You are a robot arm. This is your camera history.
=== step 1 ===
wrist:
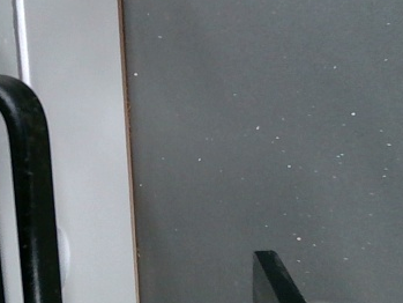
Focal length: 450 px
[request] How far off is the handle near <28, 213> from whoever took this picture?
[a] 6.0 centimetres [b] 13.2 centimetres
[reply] [b]
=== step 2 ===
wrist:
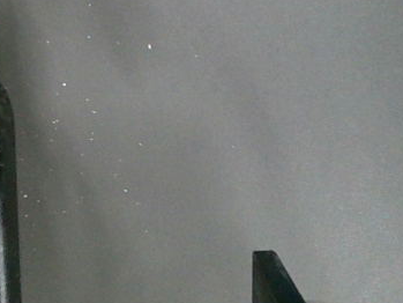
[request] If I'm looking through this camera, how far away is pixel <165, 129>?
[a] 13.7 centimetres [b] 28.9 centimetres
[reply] [b]
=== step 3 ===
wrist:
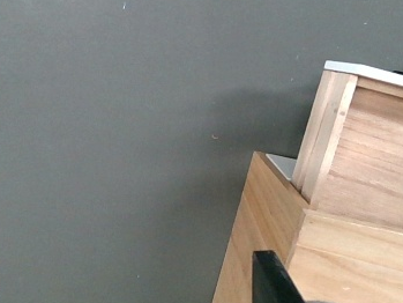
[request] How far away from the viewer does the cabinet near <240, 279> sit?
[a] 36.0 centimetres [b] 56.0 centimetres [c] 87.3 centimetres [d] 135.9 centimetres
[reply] [b]
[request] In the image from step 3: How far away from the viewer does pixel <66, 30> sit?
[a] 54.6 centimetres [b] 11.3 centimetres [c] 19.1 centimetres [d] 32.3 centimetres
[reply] [a]
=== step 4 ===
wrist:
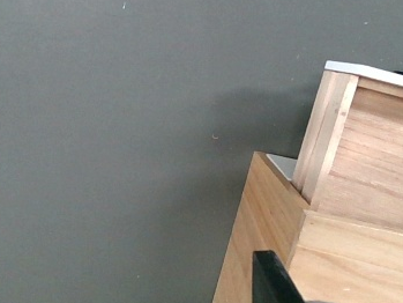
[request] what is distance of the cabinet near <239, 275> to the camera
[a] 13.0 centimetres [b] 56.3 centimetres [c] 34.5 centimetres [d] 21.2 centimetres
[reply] [b]
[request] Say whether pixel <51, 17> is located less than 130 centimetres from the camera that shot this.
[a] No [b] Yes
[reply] [b]
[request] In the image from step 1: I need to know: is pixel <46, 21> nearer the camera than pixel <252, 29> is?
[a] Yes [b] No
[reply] [a]
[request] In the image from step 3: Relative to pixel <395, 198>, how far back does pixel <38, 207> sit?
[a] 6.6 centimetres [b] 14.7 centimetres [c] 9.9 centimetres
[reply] [c]
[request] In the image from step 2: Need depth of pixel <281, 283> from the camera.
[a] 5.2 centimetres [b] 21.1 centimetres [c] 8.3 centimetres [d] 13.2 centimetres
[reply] [d]
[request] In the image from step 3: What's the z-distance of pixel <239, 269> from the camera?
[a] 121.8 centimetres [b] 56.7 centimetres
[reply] [b]
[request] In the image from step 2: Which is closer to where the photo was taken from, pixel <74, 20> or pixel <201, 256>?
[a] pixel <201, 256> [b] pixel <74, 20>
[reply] [b]
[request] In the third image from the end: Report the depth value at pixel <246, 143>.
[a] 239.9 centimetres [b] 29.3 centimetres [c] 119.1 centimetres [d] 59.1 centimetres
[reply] [b]
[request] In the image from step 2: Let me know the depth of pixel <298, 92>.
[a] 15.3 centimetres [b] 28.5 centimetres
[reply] [b]
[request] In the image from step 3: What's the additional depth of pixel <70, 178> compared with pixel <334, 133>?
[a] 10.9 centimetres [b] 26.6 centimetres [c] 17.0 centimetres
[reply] [c]
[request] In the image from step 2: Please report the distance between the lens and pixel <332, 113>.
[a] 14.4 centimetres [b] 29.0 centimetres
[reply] [b]
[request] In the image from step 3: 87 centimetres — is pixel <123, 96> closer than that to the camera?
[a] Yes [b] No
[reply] [a]
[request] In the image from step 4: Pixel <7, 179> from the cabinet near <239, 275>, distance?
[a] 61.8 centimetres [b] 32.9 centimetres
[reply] [b]
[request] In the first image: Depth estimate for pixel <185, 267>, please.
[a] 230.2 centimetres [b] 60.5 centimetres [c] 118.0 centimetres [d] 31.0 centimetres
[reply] [d]
